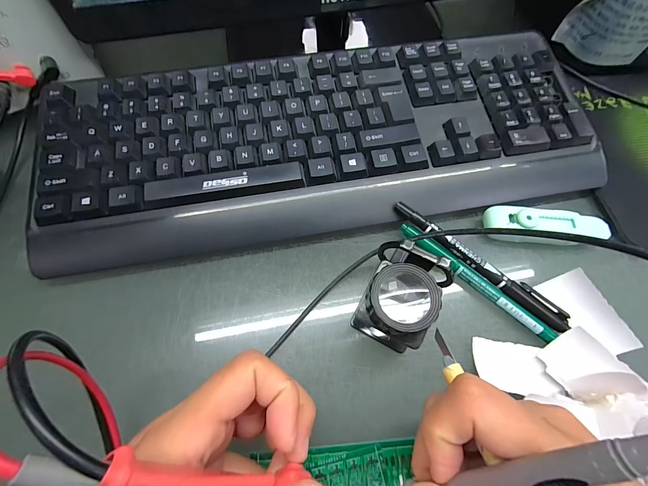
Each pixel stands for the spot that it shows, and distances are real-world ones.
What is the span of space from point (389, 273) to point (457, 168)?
12.3cm

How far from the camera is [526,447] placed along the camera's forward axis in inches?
4.08

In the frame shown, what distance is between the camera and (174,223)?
0.217m

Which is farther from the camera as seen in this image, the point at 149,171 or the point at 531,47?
the point at 531,47

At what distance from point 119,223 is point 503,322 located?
0.920ft

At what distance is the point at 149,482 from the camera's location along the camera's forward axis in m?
0.090

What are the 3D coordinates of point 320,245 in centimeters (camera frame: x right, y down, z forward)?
(-0.3, 0.2, 23.1)

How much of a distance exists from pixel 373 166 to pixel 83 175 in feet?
0.689

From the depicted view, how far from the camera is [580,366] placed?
18.3 centimetres

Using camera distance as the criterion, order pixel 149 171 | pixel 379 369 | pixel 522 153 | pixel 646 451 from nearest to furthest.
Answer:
pixel 646 451
pixel 379 369
pixel 149 171
pixel 522 153

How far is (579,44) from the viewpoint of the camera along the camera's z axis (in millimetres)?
298

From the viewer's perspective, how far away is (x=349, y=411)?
185mm

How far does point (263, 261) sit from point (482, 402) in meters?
0.161

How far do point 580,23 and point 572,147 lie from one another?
5.83 inches

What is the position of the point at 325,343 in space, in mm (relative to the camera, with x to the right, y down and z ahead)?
(1, 68, 202)

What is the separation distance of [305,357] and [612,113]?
368 millimetres

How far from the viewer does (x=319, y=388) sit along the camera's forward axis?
18.9 centimetres

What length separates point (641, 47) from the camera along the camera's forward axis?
0.282 meters

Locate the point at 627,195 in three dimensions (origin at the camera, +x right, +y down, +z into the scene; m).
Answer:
(0.251, -0.039, 0.249)

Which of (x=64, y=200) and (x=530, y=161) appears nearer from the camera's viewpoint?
(x=64, y=200)

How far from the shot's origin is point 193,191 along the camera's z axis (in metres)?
0.214

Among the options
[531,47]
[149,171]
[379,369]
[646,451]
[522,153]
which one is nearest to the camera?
[646,451]

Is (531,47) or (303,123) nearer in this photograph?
(303,123)
